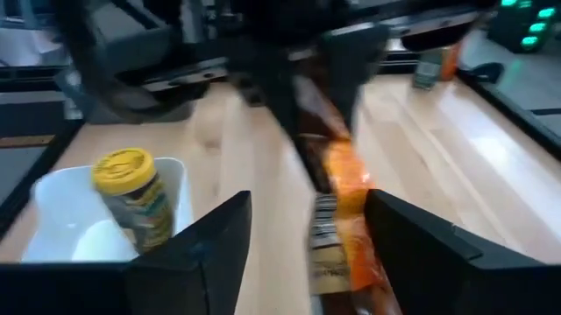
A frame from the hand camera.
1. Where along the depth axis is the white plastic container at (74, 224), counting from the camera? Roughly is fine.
31 cm
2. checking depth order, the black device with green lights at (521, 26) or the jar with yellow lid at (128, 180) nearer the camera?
the jar with yellow lid
